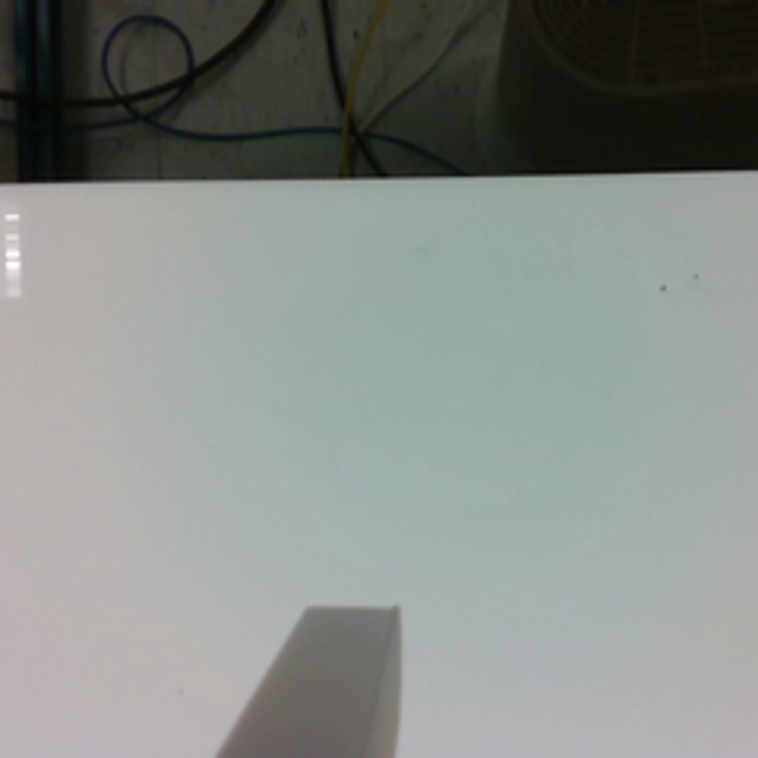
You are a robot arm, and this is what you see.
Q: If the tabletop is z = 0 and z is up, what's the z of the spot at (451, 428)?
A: It's 0.0 cm up.
